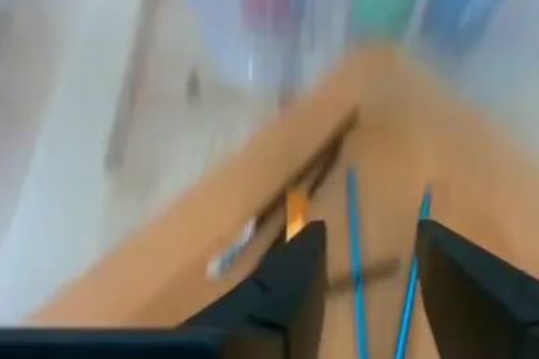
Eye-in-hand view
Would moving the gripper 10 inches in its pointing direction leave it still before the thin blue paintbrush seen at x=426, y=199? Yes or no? no
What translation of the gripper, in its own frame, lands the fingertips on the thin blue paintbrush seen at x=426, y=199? 4.9 centimeters right, then 6.3 centimeters down, then 15.7 centimeters forward
